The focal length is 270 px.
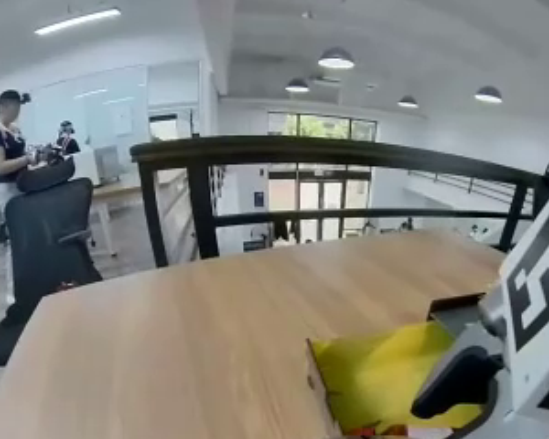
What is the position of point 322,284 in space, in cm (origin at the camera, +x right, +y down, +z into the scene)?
(9.2, 12.6, 53.6)

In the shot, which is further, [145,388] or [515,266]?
[145,388]

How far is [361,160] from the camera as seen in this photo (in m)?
0.929

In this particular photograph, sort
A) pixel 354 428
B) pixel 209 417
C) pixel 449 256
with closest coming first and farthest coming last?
pixel 354 428, pixel 209 417, pixel 449 256

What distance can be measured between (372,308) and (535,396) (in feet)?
1.316

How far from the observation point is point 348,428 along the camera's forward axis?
21.8 centimetres

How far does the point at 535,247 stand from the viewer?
9.2cm

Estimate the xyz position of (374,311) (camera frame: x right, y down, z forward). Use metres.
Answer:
(0.164, 0.152, 0.426)

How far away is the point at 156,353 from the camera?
1.223ft

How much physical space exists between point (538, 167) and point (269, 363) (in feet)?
23.085

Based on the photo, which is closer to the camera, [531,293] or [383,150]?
[531,293]

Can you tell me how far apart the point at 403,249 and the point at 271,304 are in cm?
43.3

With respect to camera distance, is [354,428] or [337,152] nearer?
[354,428]

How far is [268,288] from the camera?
1.754 ft

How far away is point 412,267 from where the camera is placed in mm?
593

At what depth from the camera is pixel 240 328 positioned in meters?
0.415

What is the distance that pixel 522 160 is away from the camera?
15.562ft

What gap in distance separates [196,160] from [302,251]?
0.411 metres

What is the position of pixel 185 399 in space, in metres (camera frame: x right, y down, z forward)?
(-0.117, 0.198, 0.287)

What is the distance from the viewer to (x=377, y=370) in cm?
29.0

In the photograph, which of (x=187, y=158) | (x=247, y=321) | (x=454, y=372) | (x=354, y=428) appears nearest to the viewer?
(x=454, y=372)

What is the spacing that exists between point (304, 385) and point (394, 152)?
34.28 inches

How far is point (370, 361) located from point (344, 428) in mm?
104
